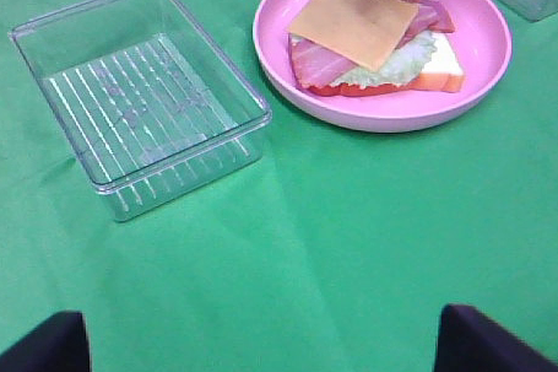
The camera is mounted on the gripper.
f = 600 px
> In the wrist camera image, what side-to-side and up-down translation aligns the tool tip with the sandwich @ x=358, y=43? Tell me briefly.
85mm to the right and 10mm up.
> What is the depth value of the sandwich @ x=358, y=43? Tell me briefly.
It's 490mm away.
